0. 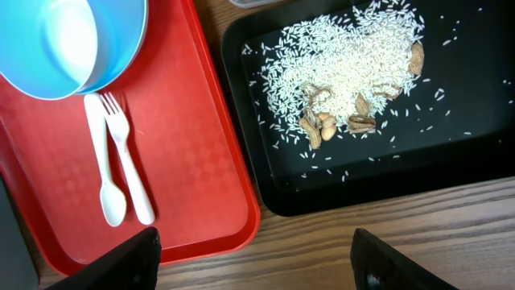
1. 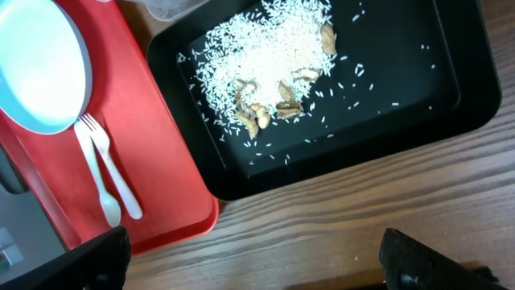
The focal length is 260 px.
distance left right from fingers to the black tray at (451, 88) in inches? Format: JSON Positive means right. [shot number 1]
{"right_in": 6.9}
